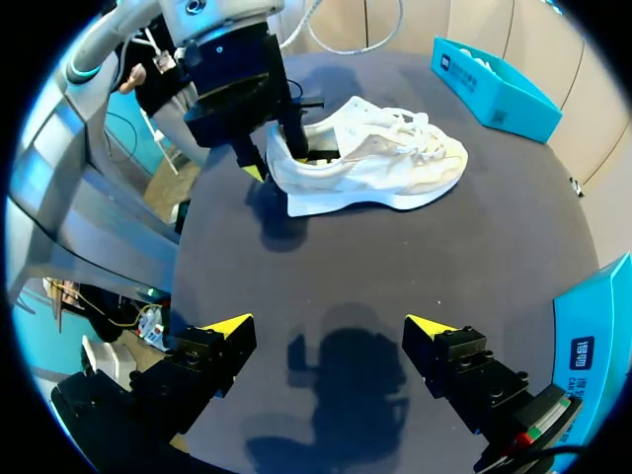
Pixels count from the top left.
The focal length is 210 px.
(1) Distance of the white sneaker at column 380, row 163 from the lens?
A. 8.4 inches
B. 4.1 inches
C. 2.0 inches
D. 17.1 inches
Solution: A. 8.4 inches
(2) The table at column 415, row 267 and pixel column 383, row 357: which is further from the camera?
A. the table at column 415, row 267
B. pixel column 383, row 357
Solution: A. the table at column 415, row 267
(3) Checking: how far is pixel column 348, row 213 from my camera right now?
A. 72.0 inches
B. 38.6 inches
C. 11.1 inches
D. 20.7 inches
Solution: C. 11.1 inches
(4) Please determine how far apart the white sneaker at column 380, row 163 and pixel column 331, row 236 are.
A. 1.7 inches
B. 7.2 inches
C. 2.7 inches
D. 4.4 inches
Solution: D. 4.4 inches
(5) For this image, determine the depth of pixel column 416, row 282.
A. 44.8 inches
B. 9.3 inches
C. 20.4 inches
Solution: B. 9.3 inches
